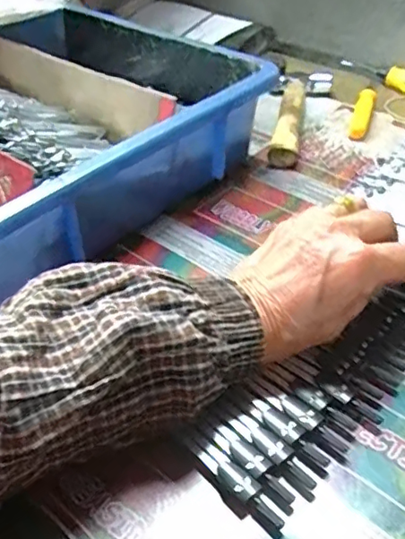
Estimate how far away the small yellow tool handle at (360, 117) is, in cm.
50.1
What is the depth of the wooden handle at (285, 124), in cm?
49.8
